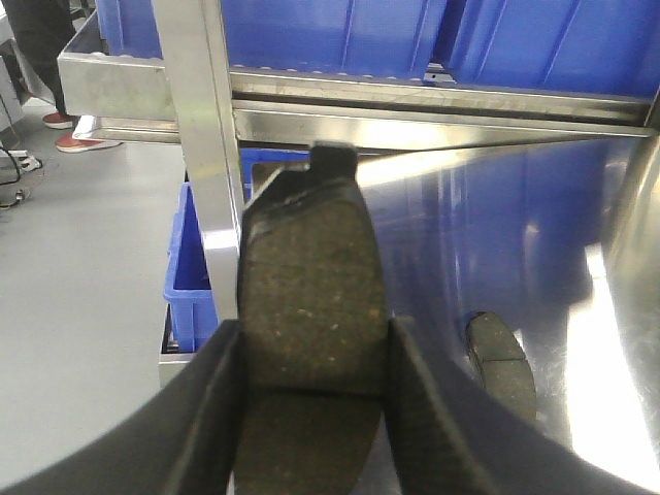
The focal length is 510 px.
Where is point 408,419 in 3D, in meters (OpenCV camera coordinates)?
(0.016, 0.035, 0.093)

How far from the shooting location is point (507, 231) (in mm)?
508

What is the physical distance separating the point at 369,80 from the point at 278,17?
0.479 ft

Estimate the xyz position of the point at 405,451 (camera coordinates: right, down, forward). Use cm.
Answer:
(1.6, 4.2, 9.5)

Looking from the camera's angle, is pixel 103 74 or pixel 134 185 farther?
pixel 134 185

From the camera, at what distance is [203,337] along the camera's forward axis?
3.121ft

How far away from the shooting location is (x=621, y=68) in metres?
0.714

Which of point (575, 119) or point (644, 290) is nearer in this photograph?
point (644, 290)

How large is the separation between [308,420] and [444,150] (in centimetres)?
57.3

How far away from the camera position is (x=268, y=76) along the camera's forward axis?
0.614 meters

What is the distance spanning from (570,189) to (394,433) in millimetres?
542

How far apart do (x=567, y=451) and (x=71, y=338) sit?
1.578m

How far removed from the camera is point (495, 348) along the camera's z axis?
385mm

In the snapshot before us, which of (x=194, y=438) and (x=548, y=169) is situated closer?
(x=194, y=438)

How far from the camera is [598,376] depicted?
1.220ft

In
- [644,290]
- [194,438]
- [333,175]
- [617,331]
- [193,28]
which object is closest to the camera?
[194,438]

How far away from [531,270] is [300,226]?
0.407 meters

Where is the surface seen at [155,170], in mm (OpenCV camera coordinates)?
(-688, -231, 2151)

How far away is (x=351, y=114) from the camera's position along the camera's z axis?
61.7 centimetres

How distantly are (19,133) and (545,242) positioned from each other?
251.3cm

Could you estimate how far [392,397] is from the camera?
4.13 inches

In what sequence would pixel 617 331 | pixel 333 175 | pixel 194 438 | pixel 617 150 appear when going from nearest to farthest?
1. pixel 194 438
2. pixel 333 175
3. pixel 617 331
4. pixel 617 150

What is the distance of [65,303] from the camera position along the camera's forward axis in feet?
5.057
